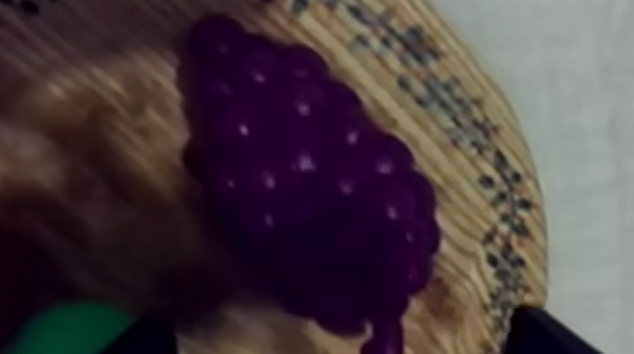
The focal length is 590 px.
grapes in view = Yes
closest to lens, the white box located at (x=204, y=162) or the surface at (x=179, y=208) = Not found
